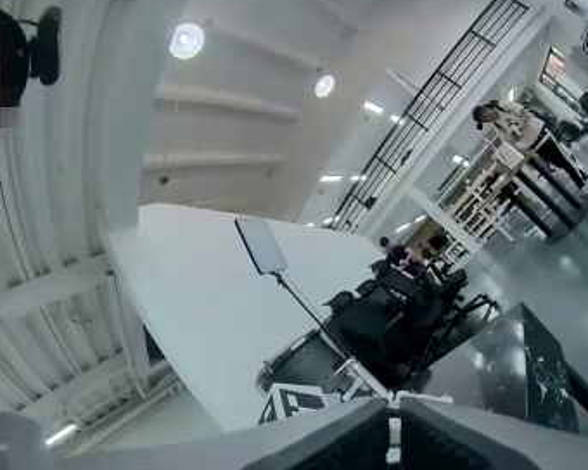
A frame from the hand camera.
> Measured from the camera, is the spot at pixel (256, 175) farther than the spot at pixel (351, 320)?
yes
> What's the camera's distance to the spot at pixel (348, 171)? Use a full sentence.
The depth of the spot at pixel (348, 171) is 7.40 m.
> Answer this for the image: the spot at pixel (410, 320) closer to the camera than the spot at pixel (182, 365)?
no
